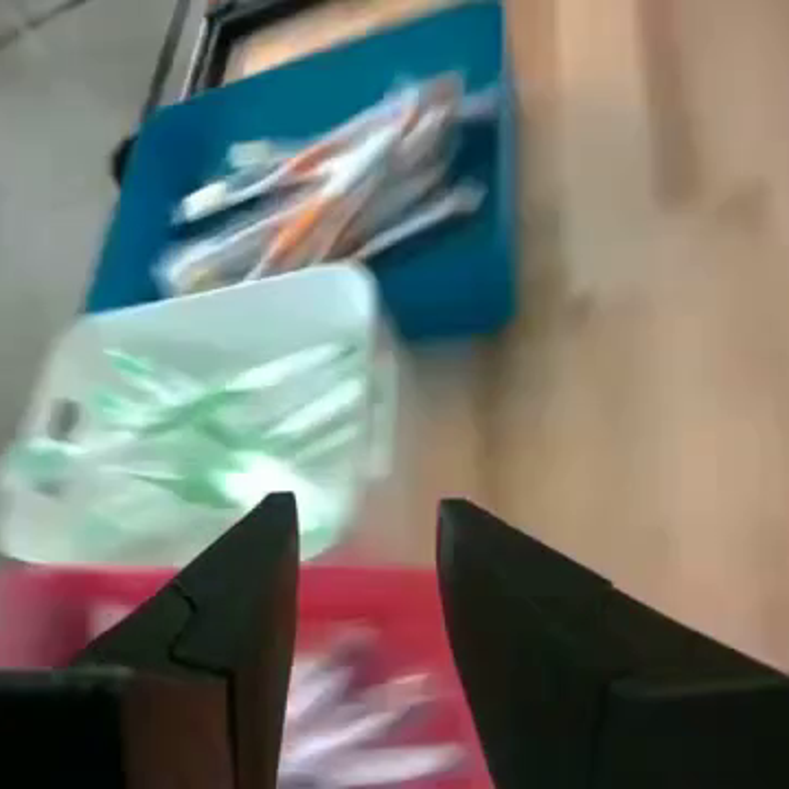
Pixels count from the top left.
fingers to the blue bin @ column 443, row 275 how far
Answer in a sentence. The gap is 9.3 inches.
